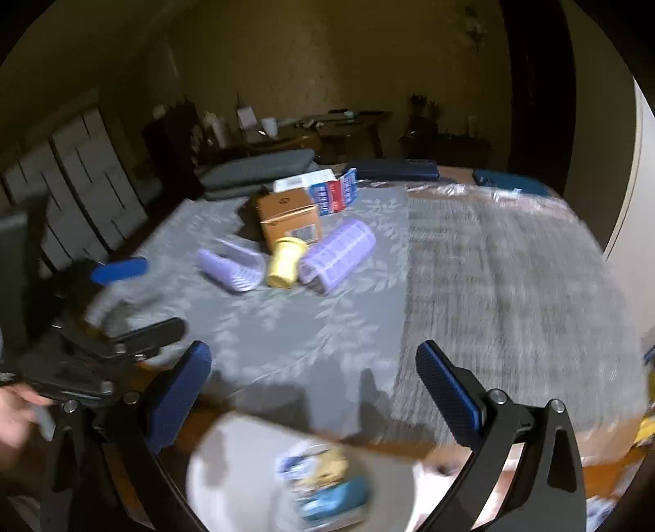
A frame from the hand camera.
Range to the surface at (507, 165)? A rough figure will do.
1245 mm
Farther one, the surface at (328, 327) or the surface at (341, 213)?
The surface at (341, 213)
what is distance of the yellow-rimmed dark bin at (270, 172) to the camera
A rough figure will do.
Yellow-rimmed dark bin not found
Determine the distance from the surface at (343, 452) to the white bin at (229, 483). A rough figure will do.
79 mm
